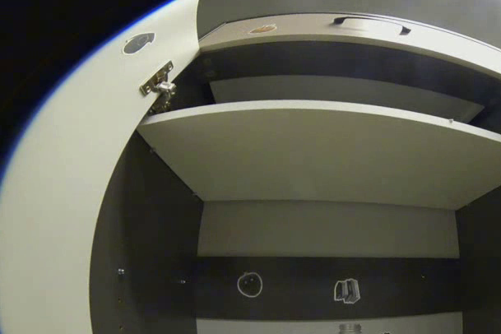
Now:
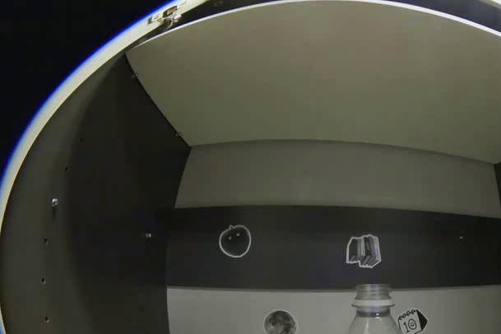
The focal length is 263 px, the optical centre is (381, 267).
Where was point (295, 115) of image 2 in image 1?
[290, 185]
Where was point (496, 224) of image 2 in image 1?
[454, 263]
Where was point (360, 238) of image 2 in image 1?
[344, 282]
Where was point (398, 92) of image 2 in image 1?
[368, 170]
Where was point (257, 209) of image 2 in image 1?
[265, 259]
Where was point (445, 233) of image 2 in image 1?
[410, 273]
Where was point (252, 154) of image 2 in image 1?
[256, 212]
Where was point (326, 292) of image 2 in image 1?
[320, 321]
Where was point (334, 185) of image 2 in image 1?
[323, 239]
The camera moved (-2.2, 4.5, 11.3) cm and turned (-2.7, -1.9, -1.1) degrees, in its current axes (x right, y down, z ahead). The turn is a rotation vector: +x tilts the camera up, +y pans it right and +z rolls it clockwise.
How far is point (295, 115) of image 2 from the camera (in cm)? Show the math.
Match in image 1: (290, 185)
Lens distortion: too large to triangulate
Depth ≈ 26.0 cm
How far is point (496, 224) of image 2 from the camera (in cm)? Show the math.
Match in image 1: (454, 263)
Lens distortion: too large to triangulate
Depth ≈ 38.1 cm
